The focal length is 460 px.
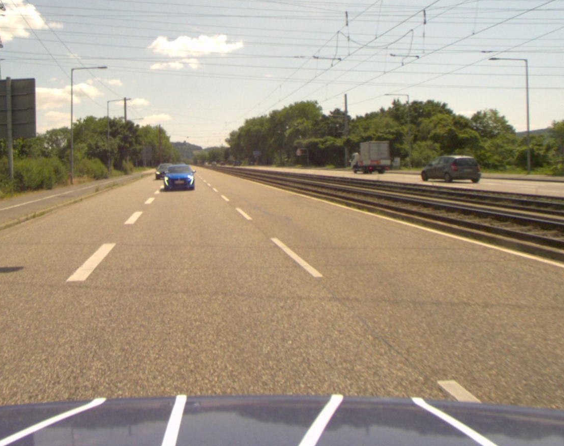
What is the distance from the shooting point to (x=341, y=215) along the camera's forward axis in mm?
13507

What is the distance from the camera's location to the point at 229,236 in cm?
1016

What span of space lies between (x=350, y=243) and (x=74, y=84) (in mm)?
28142

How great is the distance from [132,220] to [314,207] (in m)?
5.88

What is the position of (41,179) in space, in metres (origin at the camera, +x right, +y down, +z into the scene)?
(-13.49, -2.27, 23.52)

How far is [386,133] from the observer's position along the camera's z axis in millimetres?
57989

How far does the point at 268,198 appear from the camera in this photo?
19.2m

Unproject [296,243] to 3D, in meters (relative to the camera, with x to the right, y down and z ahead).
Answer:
(0.17, 0.38, 9.30)

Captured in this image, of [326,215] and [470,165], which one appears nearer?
[326,215]

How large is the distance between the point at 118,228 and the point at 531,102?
35.0m

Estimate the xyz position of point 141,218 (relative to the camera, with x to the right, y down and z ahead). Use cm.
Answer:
(-432, -10, 1347)

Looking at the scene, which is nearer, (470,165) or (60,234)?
(60,234)

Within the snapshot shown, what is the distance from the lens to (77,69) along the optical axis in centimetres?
2993

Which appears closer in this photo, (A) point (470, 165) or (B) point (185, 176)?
(B) point (185, 176)

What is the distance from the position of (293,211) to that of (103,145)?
3871cm

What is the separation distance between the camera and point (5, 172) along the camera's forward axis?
20.7 metres

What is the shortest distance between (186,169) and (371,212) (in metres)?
17.2

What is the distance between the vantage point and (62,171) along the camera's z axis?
2793cm

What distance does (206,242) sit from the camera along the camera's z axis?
932 cm

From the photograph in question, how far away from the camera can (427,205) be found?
15755mm

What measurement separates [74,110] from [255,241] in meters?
26.6

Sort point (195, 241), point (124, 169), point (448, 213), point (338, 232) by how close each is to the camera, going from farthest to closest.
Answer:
point (124, 169)
point (448, 213)
point (338, 232)
point (195, 241)

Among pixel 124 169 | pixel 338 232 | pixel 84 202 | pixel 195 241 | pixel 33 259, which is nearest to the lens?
pixel 33 259
